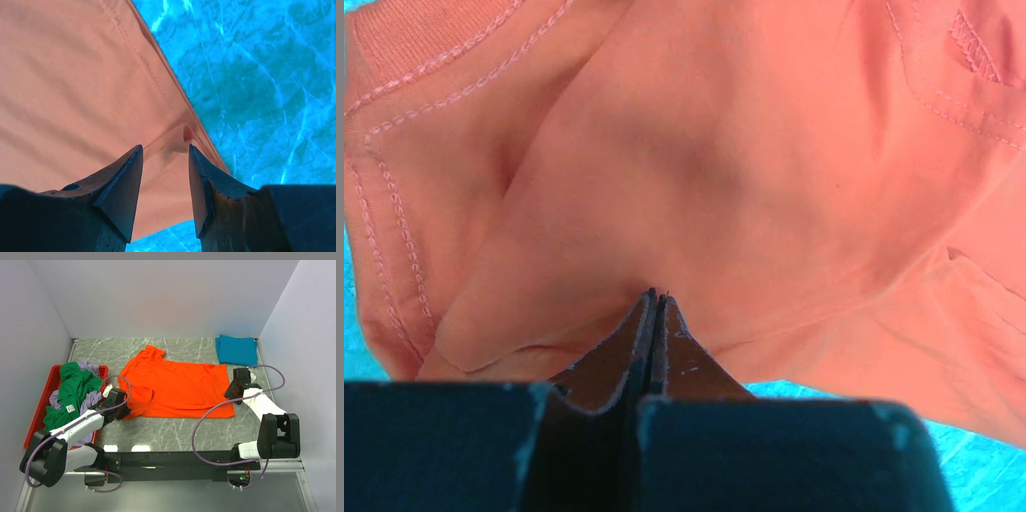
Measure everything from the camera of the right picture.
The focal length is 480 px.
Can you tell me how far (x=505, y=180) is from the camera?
5.35 inches

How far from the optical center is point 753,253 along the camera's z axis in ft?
0.550

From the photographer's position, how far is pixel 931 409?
25.3 centimetres

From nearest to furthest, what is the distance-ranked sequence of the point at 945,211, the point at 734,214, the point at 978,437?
the point at 734,214
the point at 945,211
the point at 978,437

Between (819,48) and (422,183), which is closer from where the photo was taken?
(422,183)

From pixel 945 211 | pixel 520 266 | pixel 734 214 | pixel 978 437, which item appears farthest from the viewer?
pixel 978 437

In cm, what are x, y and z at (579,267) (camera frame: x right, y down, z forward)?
(-3.2, 0.4, 14.5)

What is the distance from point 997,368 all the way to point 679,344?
0.239 meters

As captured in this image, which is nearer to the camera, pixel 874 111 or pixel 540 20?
pixel 540 20

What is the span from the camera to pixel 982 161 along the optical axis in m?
0.183

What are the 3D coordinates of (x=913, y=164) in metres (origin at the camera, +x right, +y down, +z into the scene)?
(0.089, -0.036, 0.184)

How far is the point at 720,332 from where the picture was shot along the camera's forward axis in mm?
175

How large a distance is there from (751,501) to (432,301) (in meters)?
0.130

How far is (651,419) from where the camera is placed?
3.3cm

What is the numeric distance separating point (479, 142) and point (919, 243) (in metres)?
0.165

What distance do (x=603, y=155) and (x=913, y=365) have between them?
0.599ft

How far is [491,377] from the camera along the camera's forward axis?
0.478ft

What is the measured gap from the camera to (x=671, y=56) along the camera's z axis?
0.134m

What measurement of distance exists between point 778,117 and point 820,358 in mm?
107

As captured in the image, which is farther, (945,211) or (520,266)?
(945,211)

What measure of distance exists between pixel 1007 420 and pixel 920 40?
231 mm

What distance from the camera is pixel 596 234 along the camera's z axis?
0.144m

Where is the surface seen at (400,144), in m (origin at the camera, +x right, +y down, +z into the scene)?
(-0.073, -0.028, 0.119)
